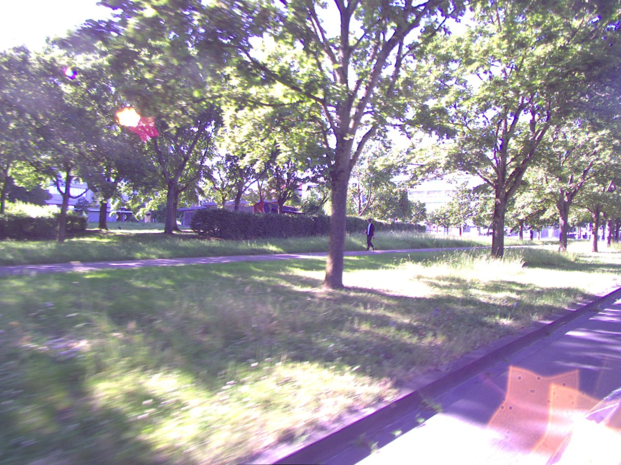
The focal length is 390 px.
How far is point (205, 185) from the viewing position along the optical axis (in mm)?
34910

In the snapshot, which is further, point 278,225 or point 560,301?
point 278,225

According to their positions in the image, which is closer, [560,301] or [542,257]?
[560,301]

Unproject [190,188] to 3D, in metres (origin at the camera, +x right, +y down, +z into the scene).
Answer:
(-11.33, -3.96, 35.50)

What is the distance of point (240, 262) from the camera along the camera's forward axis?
1159 cm

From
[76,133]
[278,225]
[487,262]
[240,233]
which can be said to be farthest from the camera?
[278,225]

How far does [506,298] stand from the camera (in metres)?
7.74

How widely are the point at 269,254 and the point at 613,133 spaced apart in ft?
55.1

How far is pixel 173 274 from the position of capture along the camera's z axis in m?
8.99

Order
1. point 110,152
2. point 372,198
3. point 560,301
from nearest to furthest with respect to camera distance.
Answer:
1. point 560,301
2. point 110,152
3. point 372,198

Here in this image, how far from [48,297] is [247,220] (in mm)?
19800

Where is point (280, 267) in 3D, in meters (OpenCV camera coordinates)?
(-0.87, 0.97, 10.96)

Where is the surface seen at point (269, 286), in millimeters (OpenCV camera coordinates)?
(-889, 1126, 8249)

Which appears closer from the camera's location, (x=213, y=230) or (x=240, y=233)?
(x=213, y=230)

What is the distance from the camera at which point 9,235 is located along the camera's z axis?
21.4m

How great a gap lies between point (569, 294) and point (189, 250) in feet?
38.4

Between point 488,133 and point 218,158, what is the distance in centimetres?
3254

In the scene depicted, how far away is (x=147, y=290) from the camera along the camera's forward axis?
243 inches

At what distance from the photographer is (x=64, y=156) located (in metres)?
15.8

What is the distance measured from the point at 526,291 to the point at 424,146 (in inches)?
351

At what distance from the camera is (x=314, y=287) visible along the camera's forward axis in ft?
26.3

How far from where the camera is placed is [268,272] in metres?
10.1

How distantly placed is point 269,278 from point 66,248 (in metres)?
7.71
